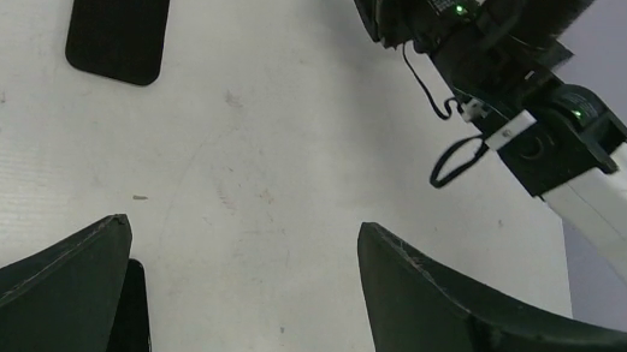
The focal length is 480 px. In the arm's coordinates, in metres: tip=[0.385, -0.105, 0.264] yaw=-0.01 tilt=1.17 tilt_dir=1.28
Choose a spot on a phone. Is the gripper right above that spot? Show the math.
Phone: pixel (117, 31)
Where the gripper would land: (69, 250)
Gap right in the image ≈ 0.019 m
Gap up in the image ≈ 0.180 m
Image right, in the arm's axes = (cos(yaw), sin(yaw)) = (cos(-0.01), sin(-0.01)) = (1.000, -0.010)
Image up, in the arm's axes = (-sin(yaw), cos(yaw)) = (0.010, 1.000)
Move = gap right × image right + gap up × image up = 0.019 × (1.000, -0.010) + 0.180 × (0.010, 1.000) = (0.021, 0.180) m
Goal = tip + move = (0.385, -0.105) + (0.021, 0.180) = (0.406, 0.075) m
Distance to move = √(0.021² + 0.180²) = 0.181 m
Lined up (within 0.02 m)? 0.181 ≥ 0.02, so no
